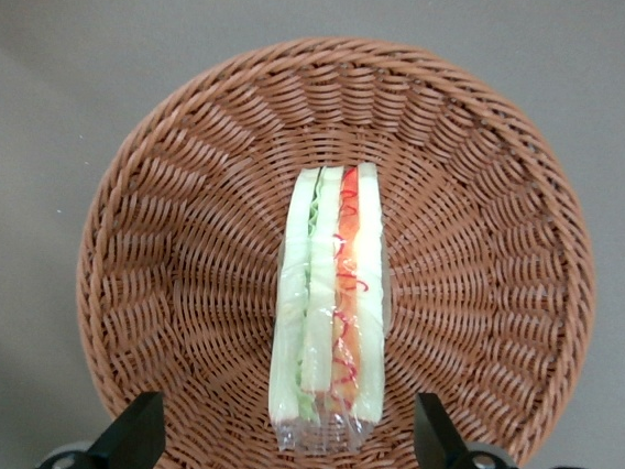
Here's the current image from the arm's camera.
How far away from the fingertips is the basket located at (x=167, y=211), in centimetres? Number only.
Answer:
15.8
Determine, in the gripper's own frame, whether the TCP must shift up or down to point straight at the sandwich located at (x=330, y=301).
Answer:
up
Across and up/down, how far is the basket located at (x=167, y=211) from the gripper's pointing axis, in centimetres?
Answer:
8.5 left; 6.6 up
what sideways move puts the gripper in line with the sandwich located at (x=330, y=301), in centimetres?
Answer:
1.5 right
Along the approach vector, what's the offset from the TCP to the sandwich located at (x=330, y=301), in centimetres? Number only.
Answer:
3.1
